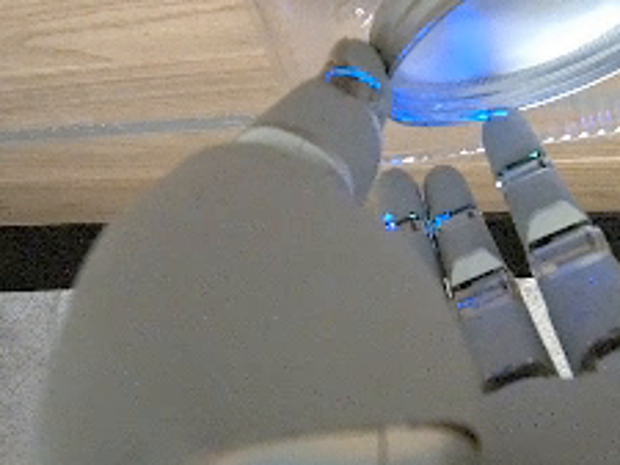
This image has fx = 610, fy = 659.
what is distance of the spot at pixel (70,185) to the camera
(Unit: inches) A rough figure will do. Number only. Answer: 21
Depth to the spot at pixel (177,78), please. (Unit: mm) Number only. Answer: 308
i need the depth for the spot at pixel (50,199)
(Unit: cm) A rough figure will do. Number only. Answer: 58
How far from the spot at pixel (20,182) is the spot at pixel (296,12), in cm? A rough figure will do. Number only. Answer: 37
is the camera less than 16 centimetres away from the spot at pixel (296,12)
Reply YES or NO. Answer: NO
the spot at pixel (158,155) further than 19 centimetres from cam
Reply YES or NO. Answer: YES
